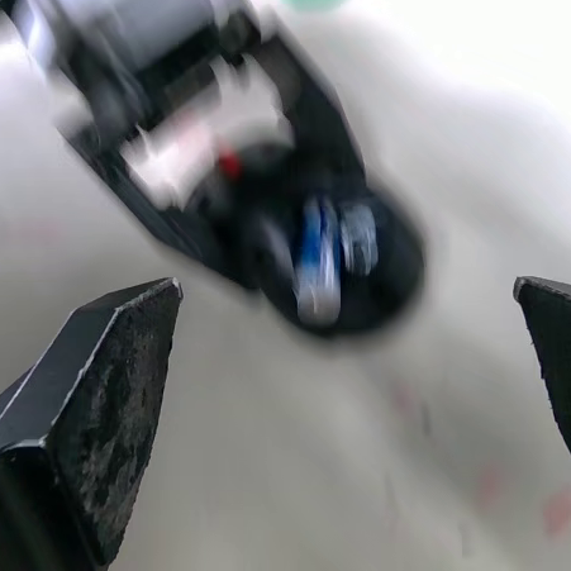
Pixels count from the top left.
Query: Let me know the length of the blue battery near x=315, y=266. Use m. Round it.
Result: 0.05 m.
Query: Does the blue battery near x=315, y=266 measure less than 0.035 m from side to side? Reply YES or NO.
Result: YES.
Query: Work out how far the blue battery near x=315, y=266 is from the camera's viewpoint. Use m. Round it.
Result: 0.17 m.
